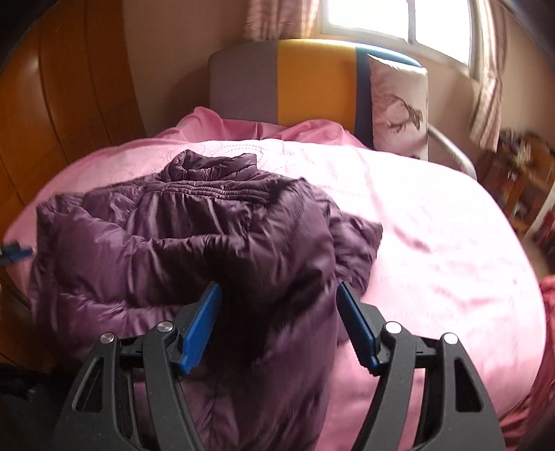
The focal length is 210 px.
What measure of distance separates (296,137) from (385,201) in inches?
26.05

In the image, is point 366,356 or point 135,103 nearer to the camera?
point 366,356

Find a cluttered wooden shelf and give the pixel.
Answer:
[520, 173]

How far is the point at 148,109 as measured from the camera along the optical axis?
4.091 feet

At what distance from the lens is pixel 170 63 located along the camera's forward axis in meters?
0.989

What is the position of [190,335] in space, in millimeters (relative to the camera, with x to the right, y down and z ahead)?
(-34, 39, 71)

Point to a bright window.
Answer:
(392, 17)

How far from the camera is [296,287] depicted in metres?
0.127

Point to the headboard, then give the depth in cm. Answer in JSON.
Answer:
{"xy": [305, 80], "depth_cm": 83.1}

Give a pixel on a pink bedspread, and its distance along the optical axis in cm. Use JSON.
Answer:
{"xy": [433, 215], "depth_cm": 30.9}

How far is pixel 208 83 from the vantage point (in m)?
0.912

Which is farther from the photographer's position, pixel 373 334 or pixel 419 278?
pixel 419 278

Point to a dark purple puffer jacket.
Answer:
[194, 236]

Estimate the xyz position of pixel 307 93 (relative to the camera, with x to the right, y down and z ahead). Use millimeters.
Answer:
(133, -661, 867)

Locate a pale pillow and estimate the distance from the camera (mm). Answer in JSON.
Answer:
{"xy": [398, 107], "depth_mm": 732}

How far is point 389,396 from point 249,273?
0.302 ft

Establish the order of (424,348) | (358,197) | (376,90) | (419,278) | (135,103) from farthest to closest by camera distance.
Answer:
(135,103)
(376,90)
(358,197)
(419,278)
(424,348)

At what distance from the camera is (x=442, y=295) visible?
0.668 ft

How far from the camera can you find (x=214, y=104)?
95.1 centimetres

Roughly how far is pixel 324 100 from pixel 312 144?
0.591m

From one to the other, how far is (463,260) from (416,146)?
809mm

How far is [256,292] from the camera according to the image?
11.9 centimetres

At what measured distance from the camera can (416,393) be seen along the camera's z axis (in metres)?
0.128
